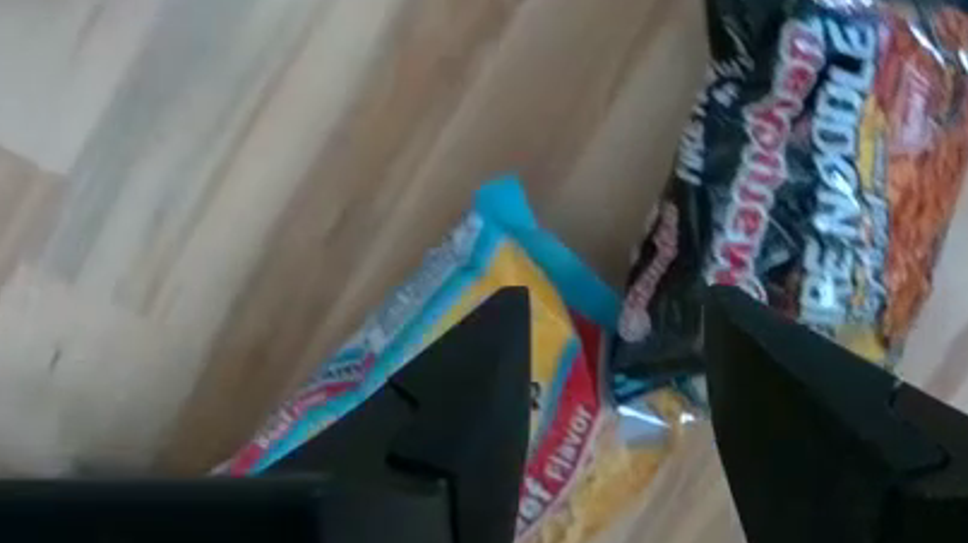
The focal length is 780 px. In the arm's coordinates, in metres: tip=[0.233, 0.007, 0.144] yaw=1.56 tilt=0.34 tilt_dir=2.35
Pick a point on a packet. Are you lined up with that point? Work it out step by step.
Packet: pixel (803, 215)
Spot straight below the gripper: (483, 213)
Offset right in the picture: about 0.094 m
Offset up in the picture: about -0.002 m
Picture right, in the arm's axes = (cos(yaw), sin(yaw)) = (cos(1.56), sin(1.56)) = (0.011, 1.000)
Picture up, in the arm's axes = (-sin(yaw), cos(yaw)) = (-1.000, 0.011)
Move = offset right * picture right + offset up * picture up = 0.094 * (0.011, 1.000) + (-0.002) * (-1.000, 0.011) = (0.003, 0.094) m
Target = tip + move = (0.233, 0.007) + (0.003, 0.094) = (0.236, 0.101) m
Length of the move = sqrt(0.003^2 + 0.094^2) = 0.094 m
Lined up (within 0.02 m)? 0.094 >= 0.02, so no
